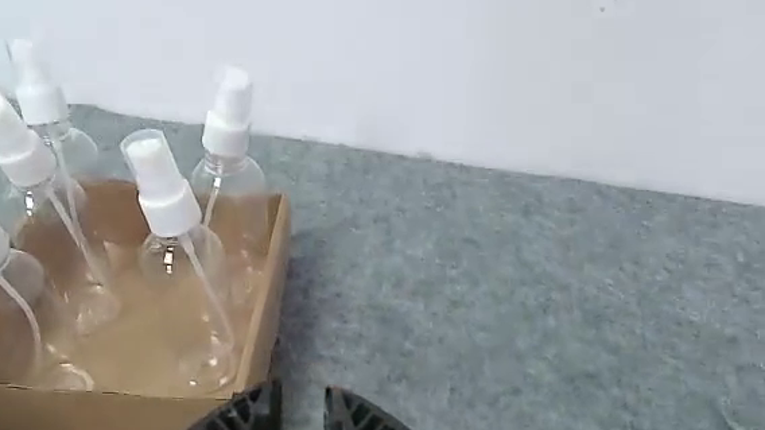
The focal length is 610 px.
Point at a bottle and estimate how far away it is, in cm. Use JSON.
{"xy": [182, 266], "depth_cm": 27.9}
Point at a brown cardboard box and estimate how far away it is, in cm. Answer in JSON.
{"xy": [132, 414], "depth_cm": 28.2}
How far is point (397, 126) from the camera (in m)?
0.49
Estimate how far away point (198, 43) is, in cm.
47.3
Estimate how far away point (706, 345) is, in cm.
36.5
